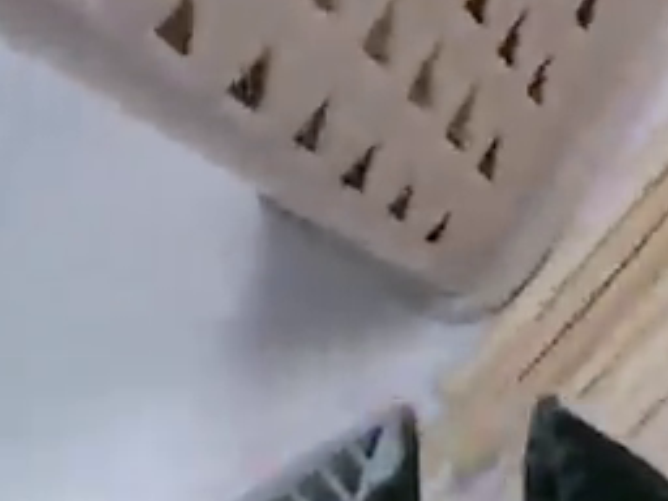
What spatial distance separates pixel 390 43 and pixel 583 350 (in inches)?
3.16

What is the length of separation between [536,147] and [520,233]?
0.020 meters

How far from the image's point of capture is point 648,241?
0.216 meters

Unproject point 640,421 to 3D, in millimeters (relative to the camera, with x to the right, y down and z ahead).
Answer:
(55, 31, 206)

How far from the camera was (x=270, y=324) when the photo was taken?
0.823 feet

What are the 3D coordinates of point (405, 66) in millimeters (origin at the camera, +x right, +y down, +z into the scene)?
(10, -26, 169)

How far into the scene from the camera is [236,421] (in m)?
0.248

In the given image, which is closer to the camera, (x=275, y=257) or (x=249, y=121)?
(x=249, y=121)

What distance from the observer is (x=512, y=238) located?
8.77 inches

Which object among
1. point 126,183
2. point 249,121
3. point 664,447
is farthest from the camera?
point 126,183

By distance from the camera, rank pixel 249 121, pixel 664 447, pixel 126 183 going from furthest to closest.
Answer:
pixel 126 183, pixel 664 447, pixel 249 121

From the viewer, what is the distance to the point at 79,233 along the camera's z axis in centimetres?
28.3

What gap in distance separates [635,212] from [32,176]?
0.491 feet

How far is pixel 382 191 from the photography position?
181 millimetres

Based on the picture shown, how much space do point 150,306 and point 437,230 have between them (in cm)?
8.8

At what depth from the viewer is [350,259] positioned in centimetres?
24.7

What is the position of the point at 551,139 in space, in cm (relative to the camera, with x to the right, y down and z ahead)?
(4.0, -2.0, 21.4)

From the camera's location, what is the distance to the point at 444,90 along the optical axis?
17.9 centimetres

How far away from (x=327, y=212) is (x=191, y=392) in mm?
92

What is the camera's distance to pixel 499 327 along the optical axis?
8.86 inches

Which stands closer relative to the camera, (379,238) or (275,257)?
(379,238)

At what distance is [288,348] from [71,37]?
130 mm
